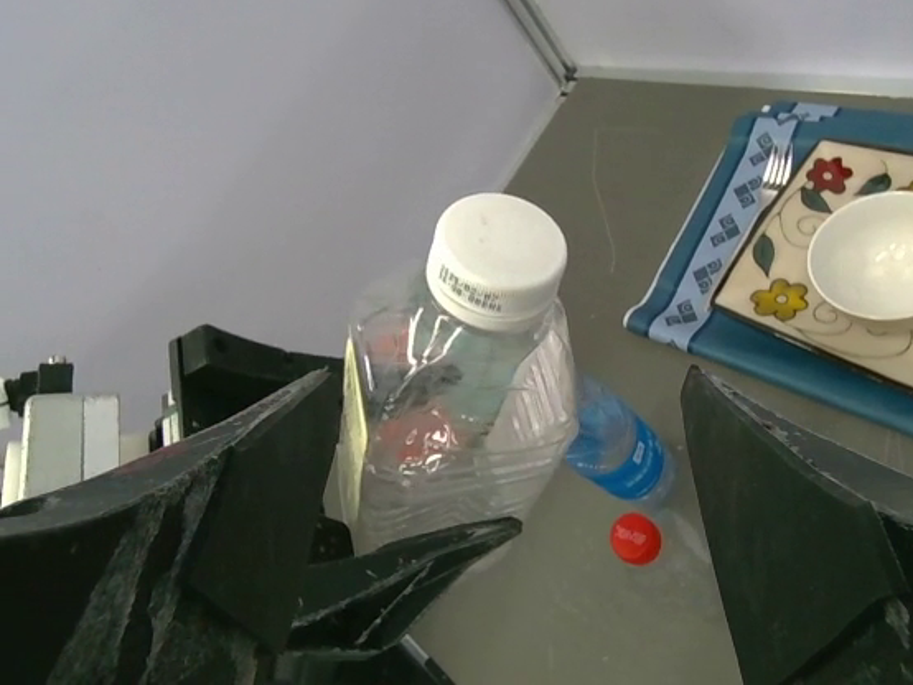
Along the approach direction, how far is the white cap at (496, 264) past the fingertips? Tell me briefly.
4.1 cm or so.
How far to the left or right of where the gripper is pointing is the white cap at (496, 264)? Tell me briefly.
0.5 cm to the left to line up with the white cap at (496, 264).
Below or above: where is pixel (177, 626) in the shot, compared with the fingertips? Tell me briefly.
In the shot, pixel (177, 626) is below the fingertips.
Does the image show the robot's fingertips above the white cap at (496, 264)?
No.
